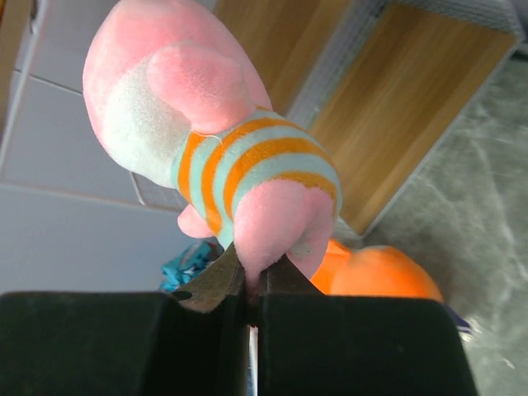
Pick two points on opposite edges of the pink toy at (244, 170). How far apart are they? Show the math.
Physical size ≈ 13.8 cm
Edges: (103, 24), (324, 253)
Size in the image = √((324 - 103)² + (253 - 24)²) = 318 px
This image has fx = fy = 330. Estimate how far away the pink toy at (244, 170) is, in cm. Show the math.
Depth = focal length · physical size / size in the image = 330 · 13.8 / 318 = 14.3 cm
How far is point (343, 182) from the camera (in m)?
0.481
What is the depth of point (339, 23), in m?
0.226
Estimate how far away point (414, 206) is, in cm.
41.3
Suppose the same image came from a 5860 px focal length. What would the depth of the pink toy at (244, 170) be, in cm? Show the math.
Depth = focal length · physical size / size in the image = 5860 · 13.8 / 318 = 254.3 cm
